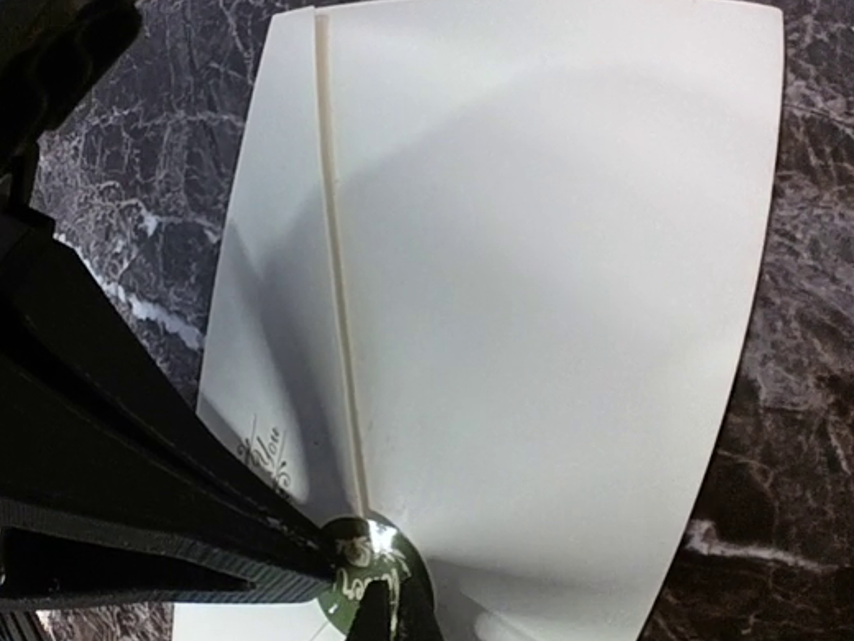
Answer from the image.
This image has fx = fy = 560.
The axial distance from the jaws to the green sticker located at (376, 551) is 0.9 centimetres.
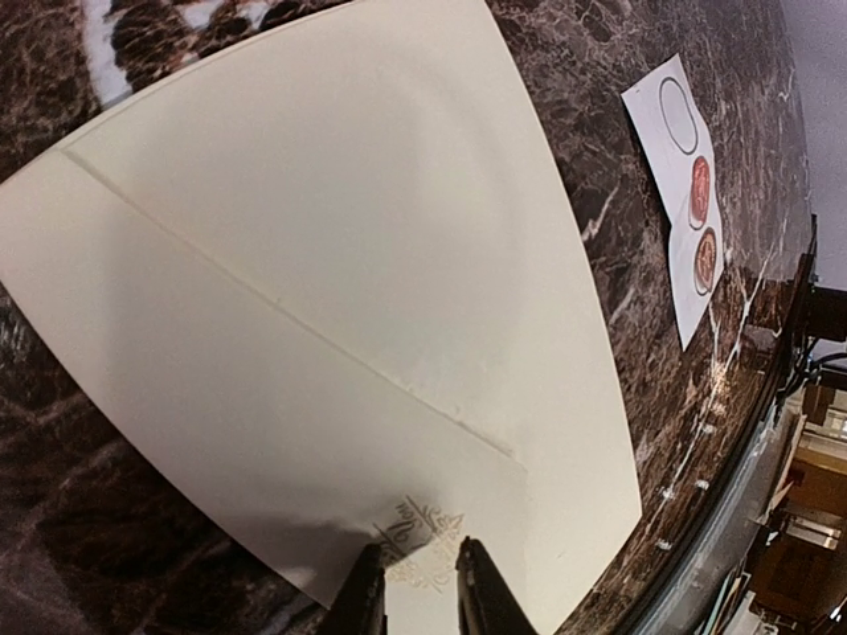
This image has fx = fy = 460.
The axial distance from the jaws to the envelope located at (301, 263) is 1.0 centimetres.
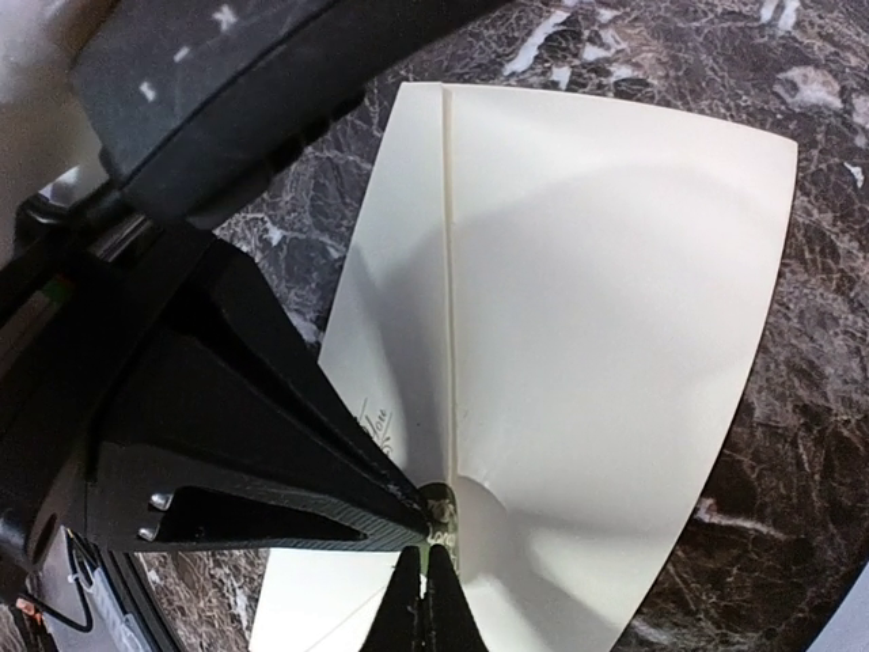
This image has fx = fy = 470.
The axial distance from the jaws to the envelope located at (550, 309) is 3.3 centimetres.
